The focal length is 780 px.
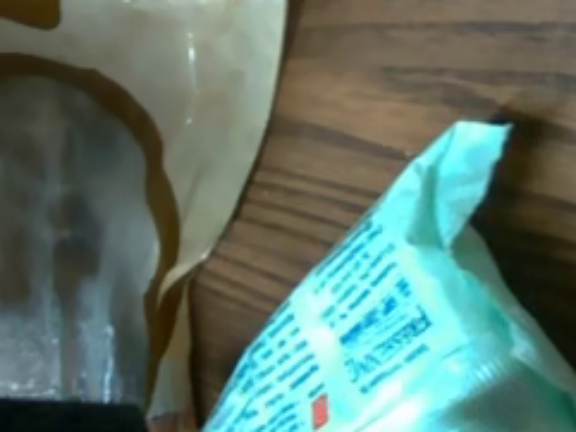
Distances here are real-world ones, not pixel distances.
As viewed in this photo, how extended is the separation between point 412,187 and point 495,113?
0.027m

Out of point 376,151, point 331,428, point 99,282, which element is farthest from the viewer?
point 99,282

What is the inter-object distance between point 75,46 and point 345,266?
0.079 metres

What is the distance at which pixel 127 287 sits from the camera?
0.180 metres

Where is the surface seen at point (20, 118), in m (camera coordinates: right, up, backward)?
(-0.058, 0.021, -0.180)

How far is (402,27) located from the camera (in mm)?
135

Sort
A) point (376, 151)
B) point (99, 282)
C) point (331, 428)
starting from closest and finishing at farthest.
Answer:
point (331, 428) < point (376, 151) < point (99, 282)

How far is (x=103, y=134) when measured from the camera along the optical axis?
0.172m

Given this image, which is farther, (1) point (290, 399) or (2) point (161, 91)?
(2) point (161, 91)

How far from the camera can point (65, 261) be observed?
18.3cm

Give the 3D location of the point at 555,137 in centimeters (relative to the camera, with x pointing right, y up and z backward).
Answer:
(4.3, 1.3, -12.1)

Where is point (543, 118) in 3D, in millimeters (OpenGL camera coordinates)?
(41, 16, -122)

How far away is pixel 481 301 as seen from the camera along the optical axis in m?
0.104

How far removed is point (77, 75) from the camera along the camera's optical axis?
16.9 cm

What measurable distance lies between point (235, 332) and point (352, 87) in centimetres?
7.4

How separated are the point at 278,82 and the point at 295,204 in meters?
0.025

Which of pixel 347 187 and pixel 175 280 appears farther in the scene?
pixel 175 280

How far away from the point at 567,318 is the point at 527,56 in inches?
1.76

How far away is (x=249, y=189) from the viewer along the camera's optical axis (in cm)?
17.2

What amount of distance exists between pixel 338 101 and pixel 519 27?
0.040 m

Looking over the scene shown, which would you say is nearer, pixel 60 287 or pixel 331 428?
pixel 331 428

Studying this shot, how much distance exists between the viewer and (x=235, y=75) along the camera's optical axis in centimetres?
15.5

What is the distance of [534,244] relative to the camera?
12.9cm
